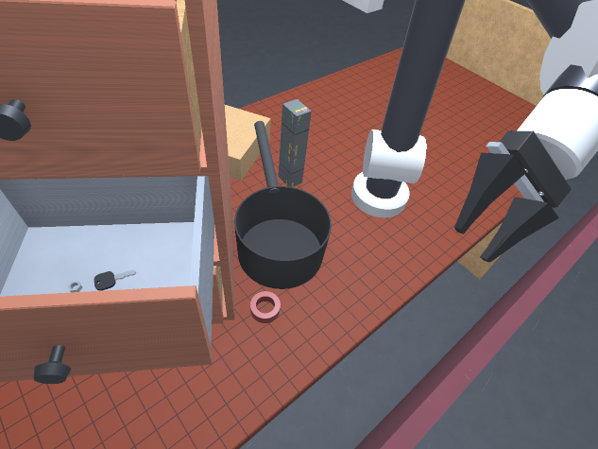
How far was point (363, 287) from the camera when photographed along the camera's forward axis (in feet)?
2.309

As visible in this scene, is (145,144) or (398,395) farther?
(398,395)

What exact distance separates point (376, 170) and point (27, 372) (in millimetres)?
605

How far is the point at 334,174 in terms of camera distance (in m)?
0.893

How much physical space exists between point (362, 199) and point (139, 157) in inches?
21.19

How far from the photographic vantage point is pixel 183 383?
0.571m

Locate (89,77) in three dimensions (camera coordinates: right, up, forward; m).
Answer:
(-0.155, 0.109, 0.281)

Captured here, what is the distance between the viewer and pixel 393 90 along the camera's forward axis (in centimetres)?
67.1

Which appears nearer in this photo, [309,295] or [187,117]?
[187,117]

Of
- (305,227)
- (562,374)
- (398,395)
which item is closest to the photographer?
(305,227)

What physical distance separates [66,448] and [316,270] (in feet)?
1.478

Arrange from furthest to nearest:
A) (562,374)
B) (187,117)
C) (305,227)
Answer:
(562,374)
(305,227)
(187,117)

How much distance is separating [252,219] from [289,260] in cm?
16.9

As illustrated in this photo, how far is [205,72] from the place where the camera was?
300 millimetres

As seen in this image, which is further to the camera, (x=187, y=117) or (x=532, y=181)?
(x=532, y=181)

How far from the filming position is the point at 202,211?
396mm

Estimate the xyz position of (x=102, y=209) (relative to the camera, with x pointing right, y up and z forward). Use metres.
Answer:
(-0.257, 0.020, 0.498)

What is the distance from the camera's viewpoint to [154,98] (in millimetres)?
300

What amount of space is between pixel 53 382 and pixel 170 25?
0.308m

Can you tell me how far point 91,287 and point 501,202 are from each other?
84.3cm

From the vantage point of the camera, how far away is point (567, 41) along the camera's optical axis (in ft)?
1.279

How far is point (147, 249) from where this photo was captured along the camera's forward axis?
50.3cm

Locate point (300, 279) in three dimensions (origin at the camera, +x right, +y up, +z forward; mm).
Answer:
(3, -98, 676)
